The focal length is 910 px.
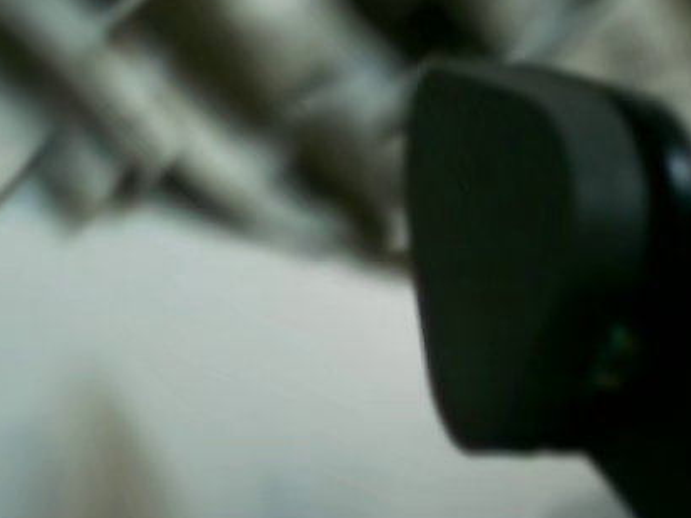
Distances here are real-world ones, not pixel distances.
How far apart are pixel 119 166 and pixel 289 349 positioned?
62 millimetres

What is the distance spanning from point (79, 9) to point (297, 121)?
0.058 metres

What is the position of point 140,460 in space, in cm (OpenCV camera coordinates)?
(-4.5, 4.4, 19.7)

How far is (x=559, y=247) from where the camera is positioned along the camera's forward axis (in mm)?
76

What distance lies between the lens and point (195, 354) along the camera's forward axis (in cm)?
20.6

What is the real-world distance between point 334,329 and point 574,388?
0.489 feet

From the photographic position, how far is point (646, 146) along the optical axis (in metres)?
0.077

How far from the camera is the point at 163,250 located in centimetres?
20.0

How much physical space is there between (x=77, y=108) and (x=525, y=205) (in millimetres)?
128

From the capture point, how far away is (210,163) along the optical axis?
20.4cm

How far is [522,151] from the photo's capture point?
81mm

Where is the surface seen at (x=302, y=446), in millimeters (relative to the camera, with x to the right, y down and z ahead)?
(-11, 44, 226)

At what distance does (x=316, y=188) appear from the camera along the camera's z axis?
0.224 metres

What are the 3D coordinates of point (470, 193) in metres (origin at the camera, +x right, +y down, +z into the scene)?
(0.011, -0.006, 0.089)

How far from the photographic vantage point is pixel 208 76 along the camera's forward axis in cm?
20.2

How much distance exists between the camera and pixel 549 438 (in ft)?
0.284

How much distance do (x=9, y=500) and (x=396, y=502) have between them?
0.102 m

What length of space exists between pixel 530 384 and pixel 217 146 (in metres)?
0.135
